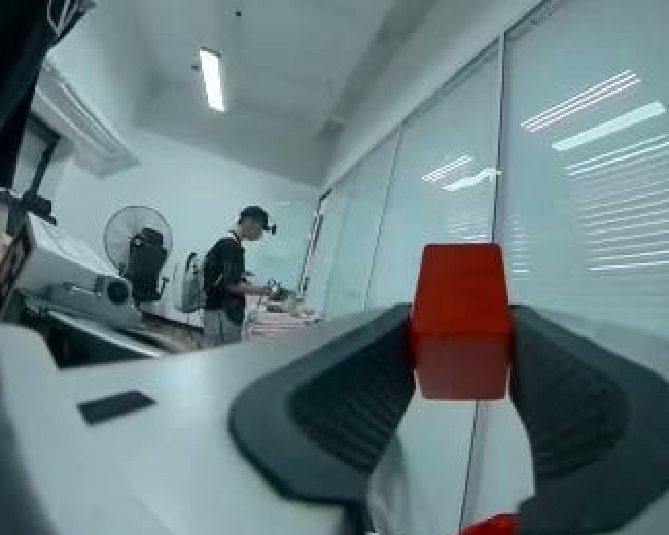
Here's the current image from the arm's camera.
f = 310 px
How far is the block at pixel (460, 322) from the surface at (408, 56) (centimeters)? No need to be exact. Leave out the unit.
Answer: 289
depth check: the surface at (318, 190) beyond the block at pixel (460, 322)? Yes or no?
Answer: yes
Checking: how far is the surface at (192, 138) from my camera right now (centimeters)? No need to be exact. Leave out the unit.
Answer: 466
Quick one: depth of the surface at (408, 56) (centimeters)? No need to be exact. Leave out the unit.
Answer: 226
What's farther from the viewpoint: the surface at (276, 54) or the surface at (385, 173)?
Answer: surface at (276, 54)
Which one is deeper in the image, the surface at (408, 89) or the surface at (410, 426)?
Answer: surface at (408, 89)
